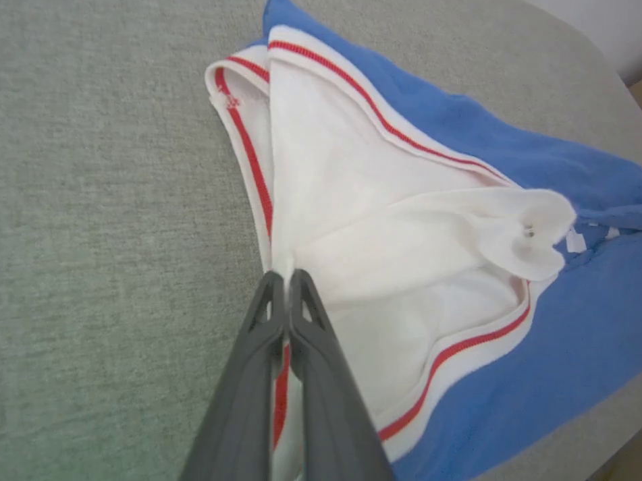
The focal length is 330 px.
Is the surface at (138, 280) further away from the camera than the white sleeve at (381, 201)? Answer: No
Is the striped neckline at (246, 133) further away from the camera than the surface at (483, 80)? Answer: No
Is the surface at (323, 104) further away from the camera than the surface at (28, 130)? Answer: Yes
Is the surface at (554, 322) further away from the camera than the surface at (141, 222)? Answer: Yes
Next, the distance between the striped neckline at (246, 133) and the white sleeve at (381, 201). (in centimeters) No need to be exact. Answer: 6 centimeters
